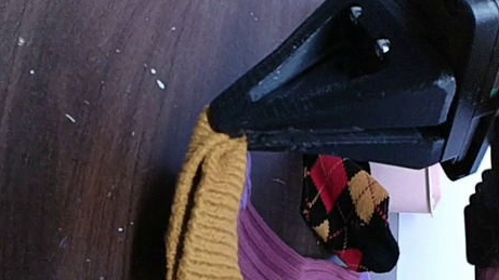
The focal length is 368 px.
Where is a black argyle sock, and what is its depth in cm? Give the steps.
Location: (348, 204)
Edges: (301, 211), (388, 216)
Size in the image = sqrt((388 - 301)**2 + (216 - 211)**2) = 87 px
True size ~ 6.5 cm
Depth = focal length * true size / size in the image = 368 * 6.5 / 87 = 27.5 cm
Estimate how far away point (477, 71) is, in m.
0.091
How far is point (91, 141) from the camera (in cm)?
12.6
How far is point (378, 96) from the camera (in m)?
0.102
